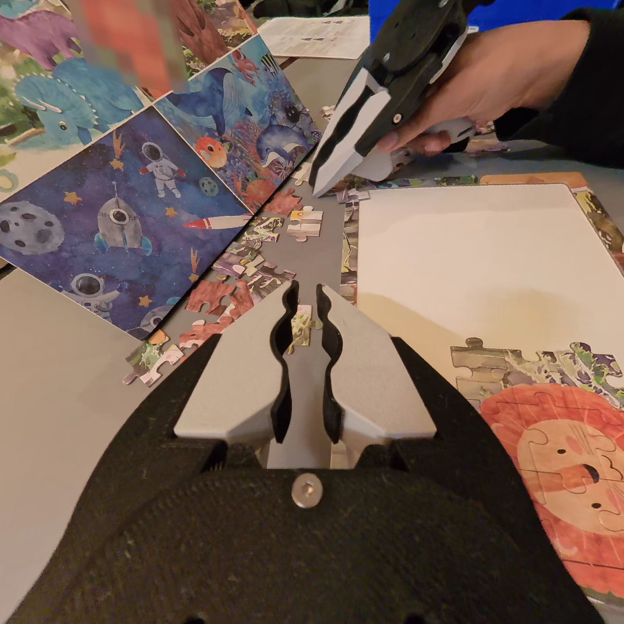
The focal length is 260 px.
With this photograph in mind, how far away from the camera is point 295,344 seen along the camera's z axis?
19.0cm

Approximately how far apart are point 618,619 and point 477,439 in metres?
0.14

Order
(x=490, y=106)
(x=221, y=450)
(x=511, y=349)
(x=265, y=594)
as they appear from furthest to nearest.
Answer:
(x=490, y=106)
(x=511, y=349)
(x=221, y=450)
(x=265, y=594)

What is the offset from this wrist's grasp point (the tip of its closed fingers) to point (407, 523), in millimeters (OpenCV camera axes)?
(17, 52, -107)

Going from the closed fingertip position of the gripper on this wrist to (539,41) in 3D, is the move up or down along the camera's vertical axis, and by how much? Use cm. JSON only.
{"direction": "up", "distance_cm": 17.3}

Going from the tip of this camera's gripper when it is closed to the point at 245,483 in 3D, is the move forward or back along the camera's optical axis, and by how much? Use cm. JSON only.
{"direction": "back", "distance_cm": 10.2}

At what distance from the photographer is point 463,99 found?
0.660 ft

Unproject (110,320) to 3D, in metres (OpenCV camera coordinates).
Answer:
(-0.144, 0.006, 0.187)

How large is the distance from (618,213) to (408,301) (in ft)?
0.65

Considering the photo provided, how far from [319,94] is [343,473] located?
498mm

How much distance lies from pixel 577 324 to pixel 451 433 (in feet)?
0.60

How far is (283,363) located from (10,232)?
0.20m

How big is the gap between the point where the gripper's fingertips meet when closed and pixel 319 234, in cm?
11.1

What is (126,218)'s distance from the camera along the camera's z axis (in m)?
0.20

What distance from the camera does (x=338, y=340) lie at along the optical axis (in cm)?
9.8

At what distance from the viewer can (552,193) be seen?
0.787 feet

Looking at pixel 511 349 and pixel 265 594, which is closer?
pixel 265 594

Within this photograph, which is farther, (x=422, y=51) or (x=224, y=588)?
(x=422, y=51)

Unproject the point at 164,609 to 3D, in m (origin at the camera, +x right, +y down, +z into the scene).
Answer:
(-0.021, 0.043, 0.038)

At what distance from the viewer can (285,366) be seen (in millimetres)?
83

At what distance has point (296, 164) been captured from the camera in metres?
0.29

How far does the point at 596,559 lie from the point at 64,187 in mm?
357

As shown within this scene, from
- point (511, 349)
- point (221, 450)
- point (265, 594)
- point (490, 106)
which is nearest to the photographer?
point (265, 594)

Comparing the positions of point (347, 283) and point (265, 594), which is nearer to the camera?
point (265, 594)

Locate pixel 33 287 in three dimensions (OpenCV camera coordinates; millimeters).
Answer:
(-265, -23, 250)

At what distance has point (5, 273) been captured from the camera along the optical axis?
0.27m

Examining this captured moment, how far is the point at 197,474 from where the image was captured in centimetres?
5.6
